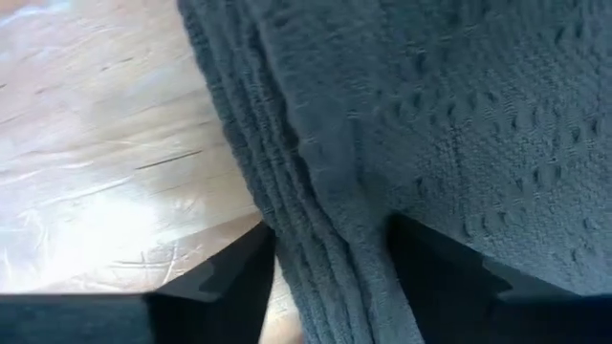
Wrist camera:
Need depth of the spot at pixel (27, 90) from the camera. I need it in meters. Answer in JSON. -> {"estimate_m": 0.090}
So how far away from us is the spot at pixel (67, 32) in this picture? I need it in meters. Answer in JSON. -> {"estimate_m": 0.086}
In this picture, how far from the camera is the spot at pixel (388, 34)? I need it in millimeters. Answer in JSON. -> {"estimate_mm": 93}
